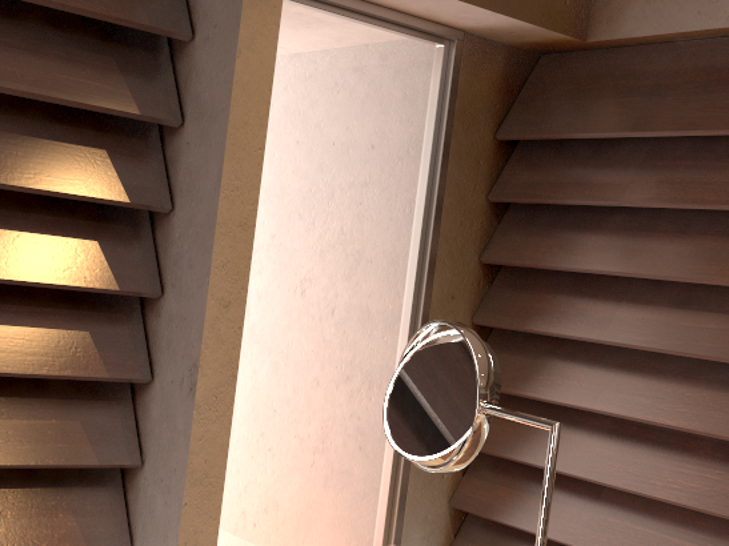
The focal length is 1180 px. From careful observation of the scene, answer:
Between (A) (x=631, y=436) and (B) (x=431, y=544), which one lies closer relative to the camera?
(A) (x=631, y=436)

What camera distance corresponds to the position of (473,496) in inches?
142

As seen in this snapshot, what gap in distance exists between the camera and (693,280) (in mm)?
3076

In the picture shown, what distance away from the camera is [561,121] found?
11.4ft

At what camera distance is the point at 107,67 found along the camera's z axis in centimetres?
251

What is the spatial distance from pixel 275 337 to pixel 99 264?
0.81 m

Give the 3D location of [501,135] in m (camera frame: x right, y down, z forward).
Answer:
(0.41, -0.42, 3.63)

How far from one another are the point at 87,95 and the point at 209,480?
0.85m

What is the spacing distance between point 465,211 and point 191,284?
1312 millimetres

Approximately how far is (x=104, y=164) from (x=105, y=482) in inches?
27.9

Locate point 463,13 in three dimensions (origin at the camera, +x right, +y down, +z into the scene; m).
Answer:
(0.27, -0.72, 3.33)

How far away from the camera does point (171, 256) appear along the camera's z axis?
2.58 meters

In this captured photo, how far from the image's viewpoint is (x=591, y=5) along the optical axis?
3.52 m

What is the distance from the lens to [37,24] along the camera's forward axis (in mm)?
2436

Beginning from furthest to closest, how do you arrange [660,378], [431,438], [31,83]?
[660,378] > [31,83] > [431,438]

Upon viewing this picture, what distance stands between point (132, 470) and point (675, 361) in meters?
1.47

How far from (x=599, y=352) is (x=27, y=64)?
5.91 ft

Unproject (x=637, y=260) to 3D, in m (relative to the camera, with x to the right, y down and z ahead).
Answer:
(0.73, -0.03, 3.23)

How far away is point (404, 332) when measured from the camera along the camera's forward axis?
3.53 meters

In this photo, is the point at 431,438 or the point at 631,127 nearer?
the point at 431,438

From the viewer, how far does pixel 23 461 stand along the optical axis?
7.85 ft

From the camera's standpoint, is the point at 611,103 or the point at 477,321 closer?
the point at 611,103

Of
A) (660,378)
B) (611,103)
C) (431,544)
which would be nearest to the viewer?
(660,378)
